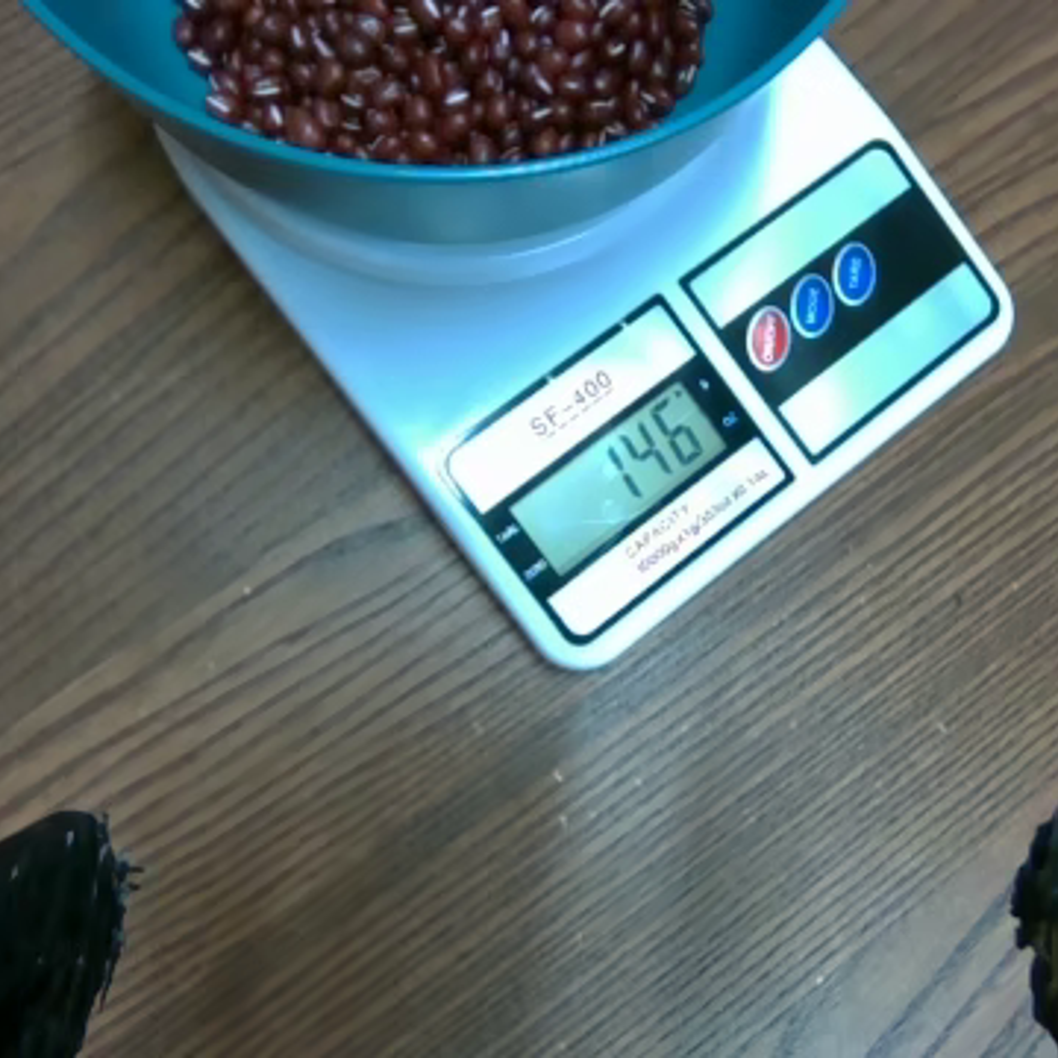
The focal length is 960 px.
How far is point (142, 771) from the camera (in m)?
0.221
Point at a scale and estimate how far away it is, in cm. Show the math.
Pixel: (624, 380)
Edges: (365, 422), (840, 63)
Size in the image = √((840 − 365)² + (422 − 63)²) = 595 px
Actual size ≈ 15.1 cm
Depth = focal length × actual size / size in the image = 960 × 15.1 / 595 = 24.4 cm
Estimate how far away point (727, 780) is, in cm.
23.5
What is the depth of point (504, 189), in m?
0.150
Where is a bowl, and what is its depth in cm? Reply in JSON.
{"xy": [415, 204], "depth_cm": 15.6}
